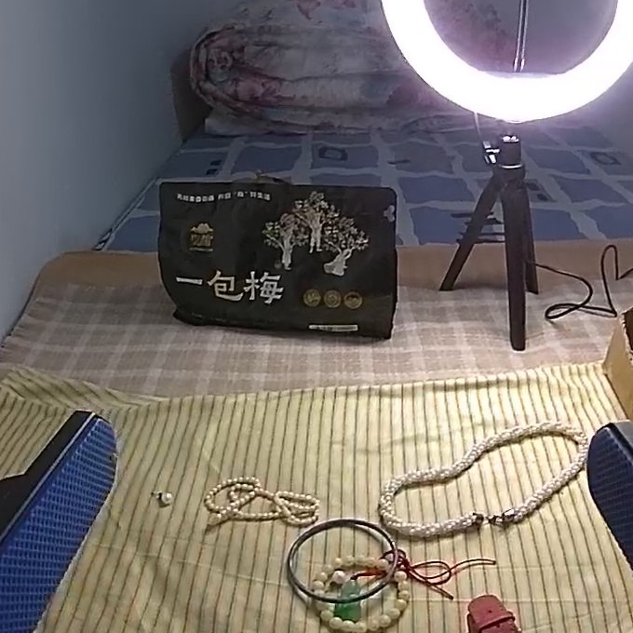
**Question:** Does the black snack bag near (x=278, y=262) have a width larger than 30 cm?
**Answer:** nope

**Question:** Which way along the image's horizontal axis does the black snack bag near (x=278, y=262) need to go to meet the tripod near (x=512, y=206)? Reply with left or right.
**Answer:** right

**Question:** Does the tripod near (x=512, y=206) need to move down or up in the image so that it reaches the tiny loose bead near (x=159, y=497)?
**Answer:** down

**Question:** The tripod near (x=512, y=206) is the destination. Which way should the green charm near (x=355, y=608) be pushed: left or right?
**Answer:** right

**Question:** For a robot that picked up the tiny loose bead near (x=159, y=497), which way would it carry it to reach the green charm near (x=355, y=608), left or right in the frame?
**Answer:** right

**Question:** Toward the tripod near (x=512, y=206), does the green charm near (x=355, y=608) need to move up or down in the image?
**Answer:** up

